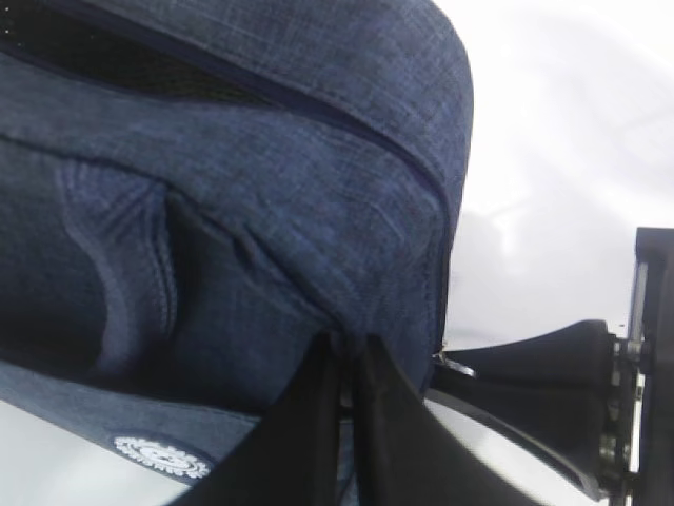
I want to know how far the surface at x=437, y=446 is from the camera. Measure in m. 0.075
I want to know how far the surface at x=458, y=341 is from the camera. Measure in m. 0.237
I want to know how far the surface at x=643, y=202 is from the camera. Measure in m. 0.270
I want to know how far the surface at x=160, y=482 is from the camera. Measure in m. 0.211
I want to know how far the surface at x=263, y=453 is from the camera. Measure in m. 0.073
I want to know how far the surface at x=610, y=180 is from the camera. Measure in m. 0.275
